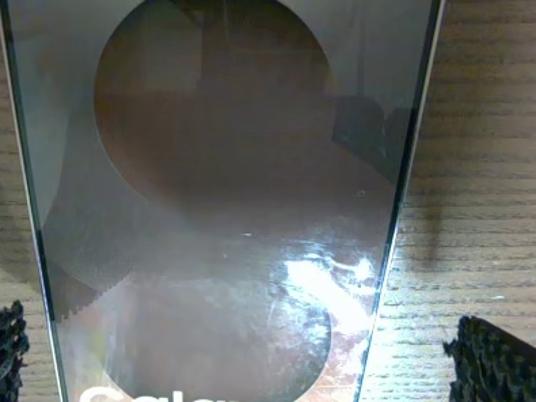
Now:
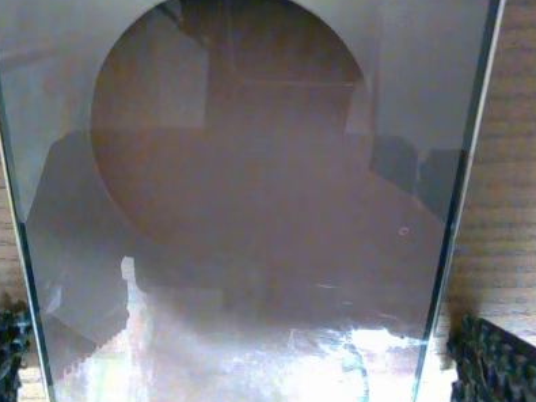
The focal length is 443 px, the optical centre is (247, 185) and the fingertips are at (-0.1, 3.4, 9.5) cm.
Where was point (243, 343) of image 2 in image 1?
[223, 290]
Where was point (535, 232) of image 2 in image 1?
[475, 199]
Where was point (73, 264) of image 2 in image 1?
[77, 222]
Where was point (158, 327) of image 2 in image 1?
[150, 276]
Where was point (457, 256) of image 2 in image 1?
[411, 218]
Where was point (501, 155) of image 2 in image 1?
[446, 131]
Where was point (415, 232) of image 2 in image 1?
[371, 193]
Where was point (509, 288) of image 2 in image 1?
[454, 247]
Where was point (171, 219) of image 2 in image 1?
[163, 178]
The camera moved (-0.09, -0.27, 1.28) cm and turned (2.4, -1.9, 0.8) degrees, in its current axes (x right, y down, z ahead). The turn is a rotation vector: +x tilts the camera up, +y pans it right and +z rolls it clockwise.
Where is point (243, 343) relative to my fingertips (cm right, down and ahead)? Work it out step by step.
Same point in image 1: (223, 290)
Lens distortion: small
Corrected for the turn = (223, 290) rotated by (-2.4, 1.9, -0.8) degrees = (239, 310)
Disparity in y = 310 - 343 = -33 px
Pixels from centre = 310 - 185 = 125 px
Depth = (focal length · move down - pixels from centre · move ahead) / disparity = (443 · (-0.27) - 125 · 1.28) / (-33) = (-119.61 - 160) / (-33) = -279.61 / (-33) = 8.5 cm
Right of the camera = (x - centre x) · depth / focal length = (243 - 247) · 8.5 / 443 = -0.1 cm
Down from the camera = (y - centre y) · depth / focal length = (343 - 185) · 8.5 / 443 = 3.0 cm
Offset = (right, down, depth) - fingertips = (-0.1, 3.0, 8.5) - (-0.1, 3.4, 9.5) = (0.0, -0.4, -1.0) cm
Between the fingers? yes
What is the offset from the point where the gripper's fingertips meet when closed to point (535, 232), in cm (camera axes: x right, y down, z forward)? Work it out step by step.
Same point in image 1: (475, 199)
Lens distortion: small
Corrected for the turn = (475, 199) rotated by (-2.4, 1.9, -0.8) degrees = (495, 215)
Disparity in x = 495 - 535 = -40 px
Pixels from centre = 495 - 247 = 248 px
Depth = (focal length · move right - pixels from centre · move ahead) / disparity = (443 · (-0.09) - 248 · 1.28) / (-40) = (-39.87 - 317.44) / (-40) = -357.31 / (-40) = 8.9 cm
Right of the camera = (x - centre x) · depth / focal length = (535 - 247) · 8.9 / 443 = 5.8 cm
Down from the camera = (y - centre y) · depth / focal length = (232 - 185) · 8.9 / 443 = 0.9 cm
Offset = (right, down, depth) - fingertips = (5.8, 0.9, 8.9) - (-0.1, 3.4, 9.5) = (5.9, -2.5, -0.6) cm
Between the fingers? no
